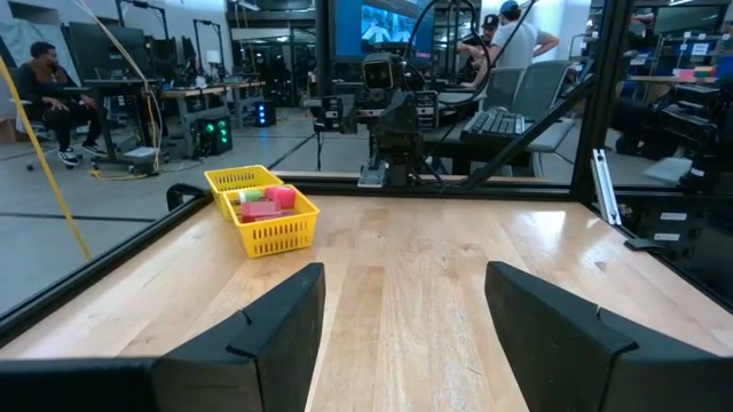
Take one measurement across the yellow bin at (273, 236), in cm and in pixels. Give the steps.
True size ≈ 10.7 cm
Edge pixels: (235, 225), (317, 216)
Apparent size = √((317 − 235)² + (225 − 216)²) = 82 px
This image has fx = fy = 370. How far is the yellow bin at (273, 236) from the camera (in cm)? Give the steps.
Distance = focal length × true size / apparent size = 370 × 10.7 / 82 = 48.3 cm
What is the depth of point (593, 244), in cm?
54.8
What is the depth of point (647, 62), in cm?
428.6
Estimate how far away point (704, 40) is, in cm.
389.0
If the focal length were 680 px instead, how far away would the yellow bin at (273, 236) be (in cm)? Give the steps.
Distance = focal length × true size / apparent size = 680 × 10.7 / 82 = 88.7 cm
